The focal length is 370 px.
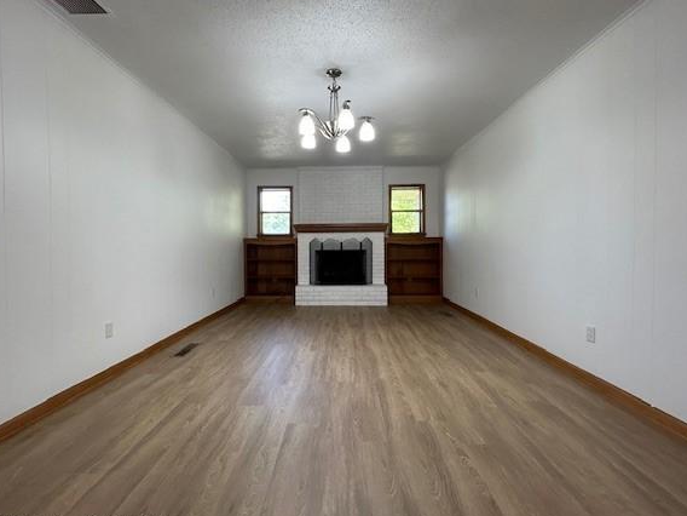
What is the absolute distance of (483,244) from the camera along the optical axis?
519 centimetres

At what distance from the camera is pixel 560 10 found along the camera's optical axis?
240cm

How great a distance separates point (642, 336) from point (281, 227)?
6.32 m

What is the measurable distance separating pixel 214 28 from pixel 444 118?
9.72 ft

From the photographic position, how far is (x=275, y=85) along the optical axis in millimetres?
3468

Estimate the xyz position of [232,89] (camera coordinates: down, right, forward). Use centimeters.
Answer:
(-164, -108, 356)

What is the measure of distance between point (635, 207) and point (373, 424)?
214cm

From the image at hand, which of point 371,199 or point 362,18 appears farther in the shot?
point 371,199

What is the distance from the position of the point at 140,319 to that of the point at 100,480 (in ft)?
6.69

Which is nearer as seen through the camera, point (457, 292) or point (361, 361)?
point (361, 361)

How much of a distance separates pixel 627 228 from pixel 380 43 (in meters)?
2.14

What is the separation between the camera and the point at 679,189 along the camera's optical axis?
2.09 m

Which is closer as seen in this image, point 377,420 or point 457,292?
point 377,420

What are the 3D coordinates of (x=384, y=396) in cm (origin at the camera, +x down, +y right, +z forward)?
(95, 28, 258)

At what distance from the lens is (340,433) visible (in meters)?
2.05

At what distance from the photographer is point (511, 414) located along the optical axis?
7.57 feet

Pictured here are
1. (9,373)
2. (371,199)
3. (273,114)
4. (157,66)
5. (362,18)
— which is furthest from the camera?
(371,199)

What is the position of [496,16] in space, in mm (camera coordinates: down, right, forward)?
(-1595, 1008, 2455)

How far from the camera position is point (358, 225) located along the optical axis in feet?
23.8

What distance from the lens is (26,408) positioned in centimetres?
212

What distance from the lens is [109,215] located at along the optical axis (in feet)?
9.74

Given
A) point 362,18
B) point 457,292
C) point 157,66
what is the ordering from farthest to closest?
1. point 457,292
2. point 157,66
3. point 362,18

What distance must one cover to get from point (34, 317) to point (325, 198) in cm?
581
